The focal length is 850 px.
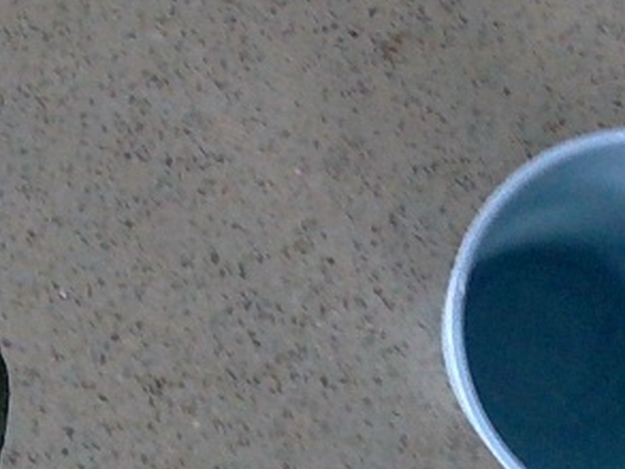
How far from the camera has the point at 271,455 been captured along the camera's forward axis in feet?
0.86

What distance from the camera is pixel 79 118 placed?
288mm

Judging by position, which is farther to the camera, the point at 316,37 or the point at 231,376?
the point at 316,37

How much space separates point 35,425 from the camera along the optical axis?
267 millimetres

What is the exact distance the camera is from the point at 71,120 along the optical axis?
0.946 ft

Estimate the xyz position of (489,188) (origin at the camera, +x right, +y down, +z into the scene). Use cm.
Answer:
(5.7, -1.5, 27.8)

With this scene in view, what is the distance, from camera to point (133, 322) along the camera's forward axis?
0.27 meters

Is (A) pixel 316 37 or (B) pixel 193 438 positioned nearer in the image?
(B) pixel 193 438

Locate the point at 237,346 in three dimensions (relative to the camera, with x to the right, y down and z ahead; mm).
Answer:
(-24, 35, 271)

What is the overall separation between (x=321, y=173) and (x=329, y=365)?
6.2 centimetres

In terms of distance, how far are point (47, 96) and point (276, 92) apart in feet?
0.26

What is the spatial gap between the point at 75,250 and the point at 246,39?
3.65 inches

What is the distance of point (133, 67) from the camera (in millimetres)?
292

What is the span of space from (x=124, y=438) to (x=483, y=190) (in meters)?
0.14

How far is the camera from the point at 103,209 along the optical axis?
0.28m

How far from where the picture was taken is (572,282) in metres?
0.27

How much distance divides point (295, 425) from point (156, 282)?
63 mm

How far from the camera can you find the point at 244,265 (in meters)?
0.28

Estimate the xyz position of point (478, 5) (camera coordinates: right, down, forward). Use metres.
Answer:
(0.057, -0.079, 0.292)

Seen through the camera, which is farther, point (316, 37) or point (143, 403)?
point (316, 37)

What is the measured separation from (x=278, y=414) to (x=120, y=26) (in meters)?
0.14
